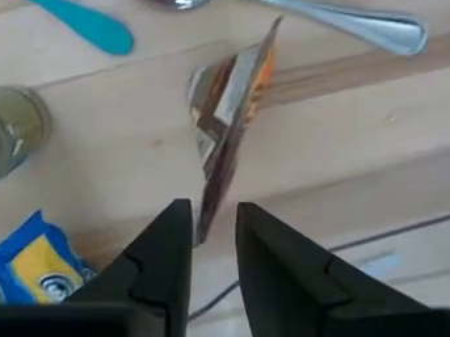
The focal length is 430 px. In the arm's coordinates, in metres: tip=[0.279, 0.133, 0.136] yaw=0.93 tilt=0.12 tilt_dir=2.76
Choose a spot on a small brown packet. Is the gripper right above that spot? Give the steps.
Small brown packet: at (230, 83)
Going straight down, the gripper lands at: (206, 138)
Error right in the picture ≈ 0.011 m
Error up in the picture ≈ 0.025 m
Picture right, in the arm's axes = (cos(yaw), sin(yaw)) = (cos(0.93), sin(0.93)) = (0.598, 0.802)
Picture up, in the arm's axes = (-sin(yaw), cos(yaw)) = (-0.802, 0.598)
Move = error right · picture right + error up · picture up = 0.011 · (0.598, 0.802) + 0.025 · (-0.802, 0.598) = (-0.013, 0.024) m
Goal = tip + move = (0.279, 0.133) + (-0.013, 0.024) = (0.266, 0.157) m
Distance to move = √((-0.013)² + 0.024²) = 0.027 m
Lined up (within 0.02 m)? 0.027 ≥ 0.02, so no
